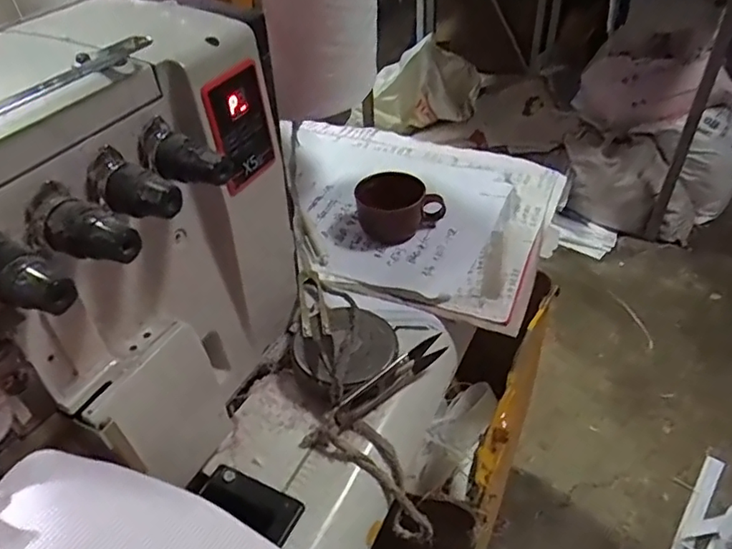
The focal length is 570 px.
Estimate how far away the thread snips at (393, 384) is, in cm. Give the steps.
Endpoints: (332, 416), (440, 335)
Real span ≈ 9.5 cm
Apparent span = √((440 - 332)² + (416 - 335)²) = 135 px
Depth = focal length × real span / apparent span = 570 × 9.5 / 135 = 40.1 cm
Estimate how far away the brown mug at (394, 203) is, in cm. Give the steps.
Endpoints: (356, 209), (446, 209)
Real span ≈ 8.4 cm
Apparent span = 446 - 356 = 90 px
Depth = focal length × real span / apparent span = 570 × 8.4 / 90 = 53.2 cm
